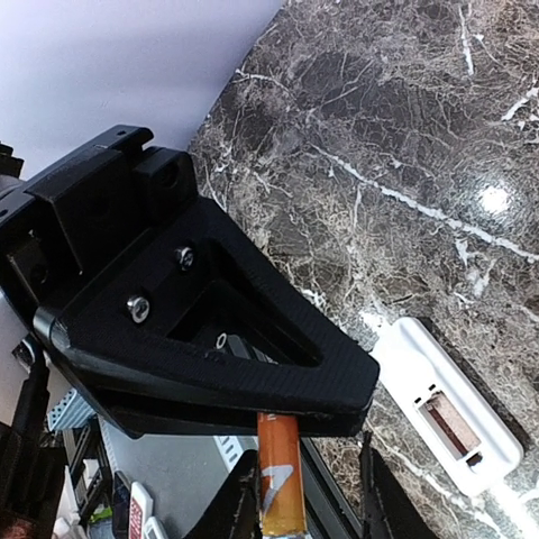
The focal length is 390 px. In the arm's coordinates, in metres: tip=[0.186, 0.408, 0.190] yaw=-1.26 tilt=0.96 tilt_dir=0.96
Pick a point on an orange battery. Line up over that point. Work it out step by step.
Orange battery: pixel (280, 457)
Spot straight below the gripper: (309, 465)
Gap right in the picture ≈ 0.004 m
Gap up in the picture ≈ 0.005 m
Picture right, in the arm's axes = (cos(yaw), sin(yaw)) = (cos(-1.26), sin(-1.26)) = (0.306, -0.952)
Picture up, in the arm's axes = (-sin(yaw), cos(yaw)) = (0.952, 0.306)
Move = gap right * picture right + gap up * picture up = 0.004 * (0.306, -0.952) + 0.005 * (0.952, 0.306) = (0.006, -0.002) m
New position = tip + move = (0.186, 0.408) + (0.006, -0.002) = (0.192, 0.406) m
Length of the move = sqrt(0.006^2 + (-0.002)^2) = 0.006 m
Lined up before moving (within 0.02 m)? 0.006 < 0.02, so yes
